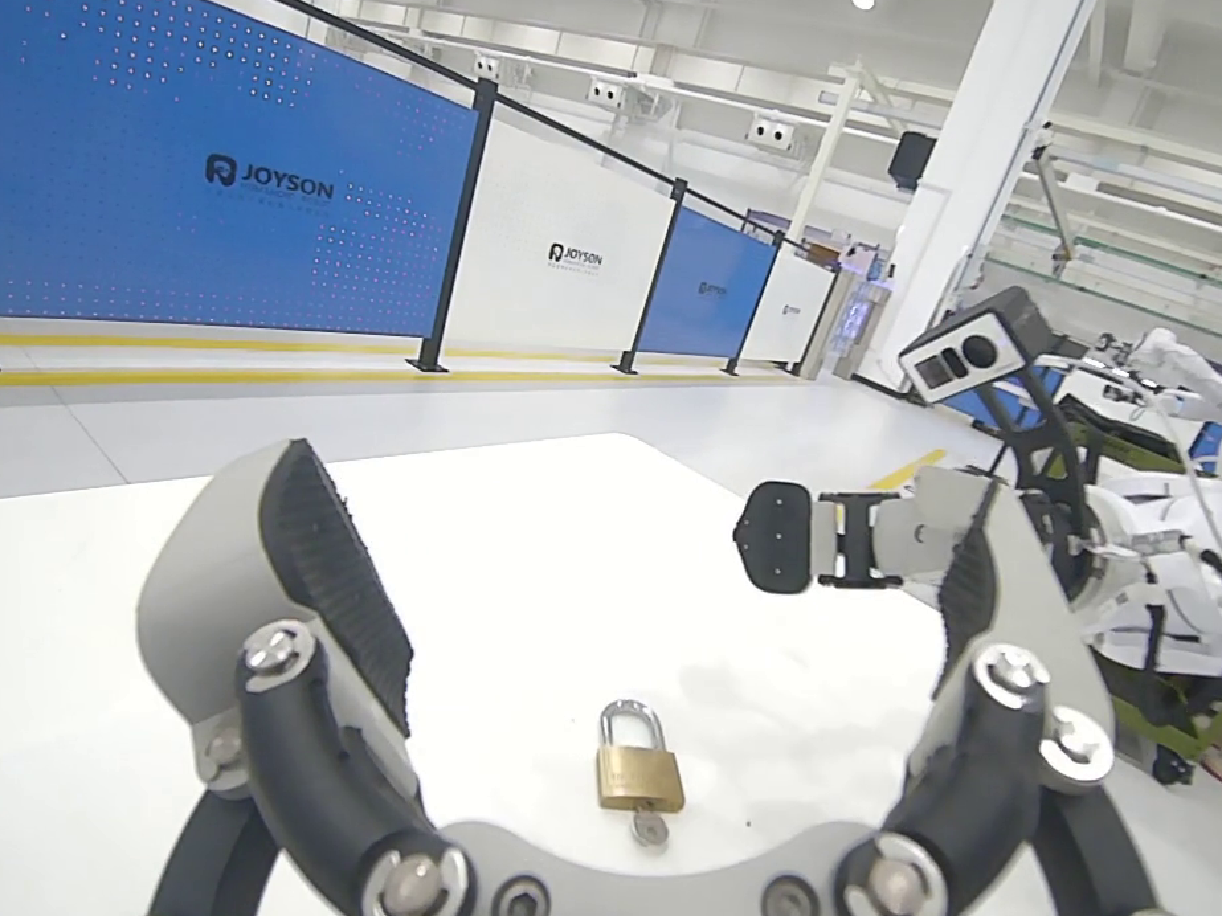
Width-wise, the padlock near 637,778 comes in at 42 mm.
The picture puts the padlock near 637,778 at a depth of 330 mm.
